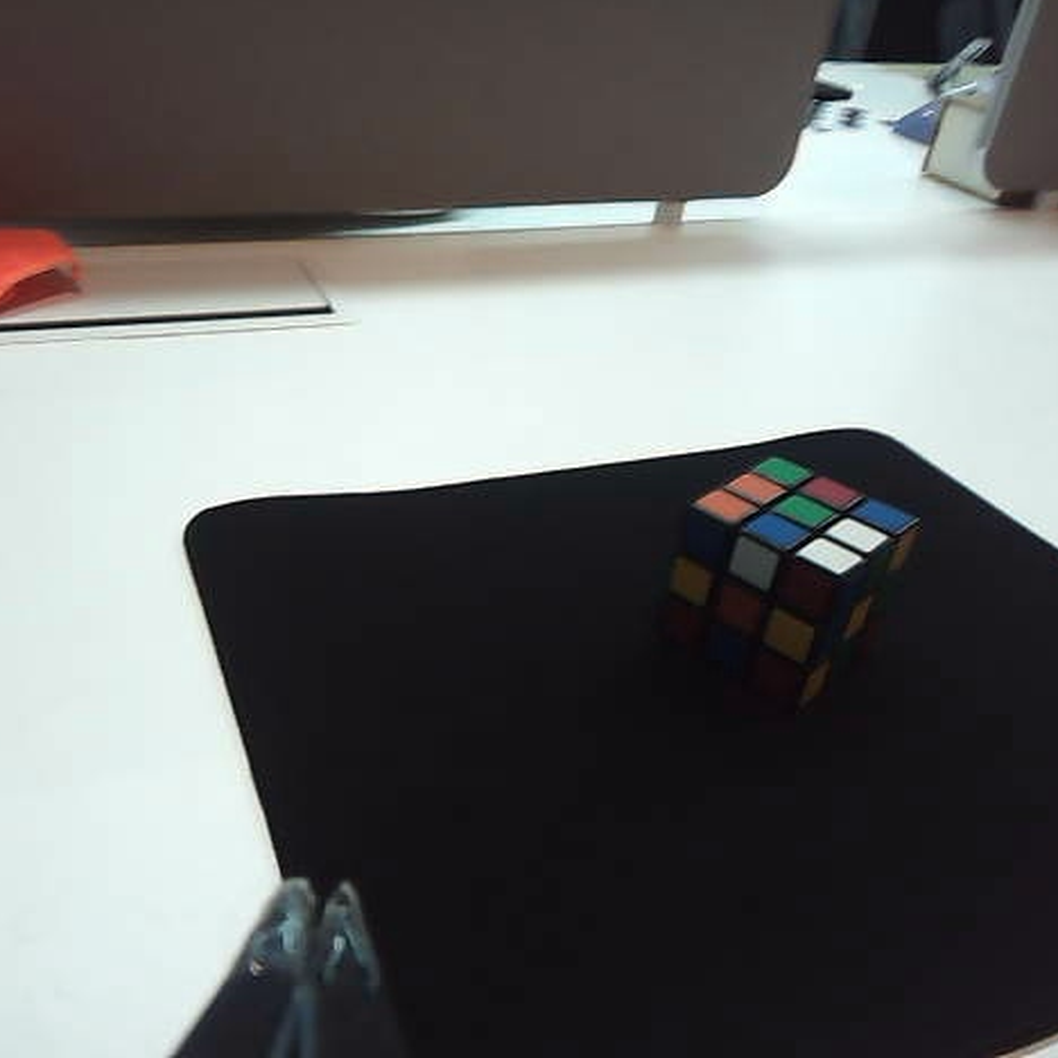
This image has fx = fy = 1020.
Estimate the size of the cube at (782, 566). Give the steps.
Physical span ≈ 8.2 cm
Opposite edges: (733, 680), (823, 475)
Apparent span = √((823 − 733)² + (680 − 475)²) = 224 px
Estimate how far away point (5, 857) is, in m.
0.289
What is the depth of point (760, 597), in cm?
34.6
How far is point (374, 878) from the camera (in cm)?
28.7
